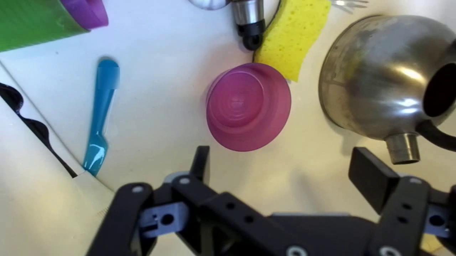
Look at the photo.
Between the bowl and the blue knife, the greater distance from the camera belongs to the bowl.
For the bowl, the width is 11.3 cm.
The estimated distance from the bowl at x=234, y=103 to the blue knife at x=101, y=110 is 16.9 cm.
